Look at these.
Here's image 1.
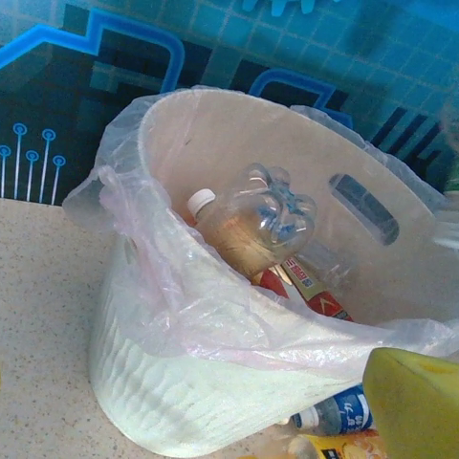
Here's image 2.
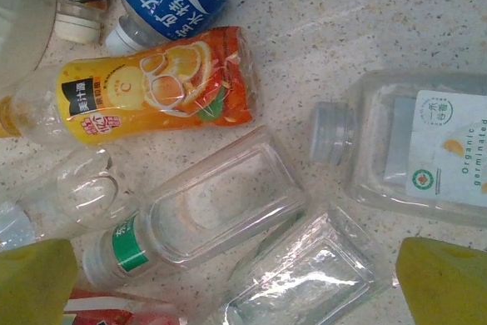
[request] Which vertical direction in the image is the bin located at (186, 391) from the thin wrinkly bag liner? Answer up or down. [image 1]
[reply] down
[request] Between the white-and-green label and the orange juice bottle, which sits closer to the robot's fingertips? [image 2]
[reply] orange juice bottle
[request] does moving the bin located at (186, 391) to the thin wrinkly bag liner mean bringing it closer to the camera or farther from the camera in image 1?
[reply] closer
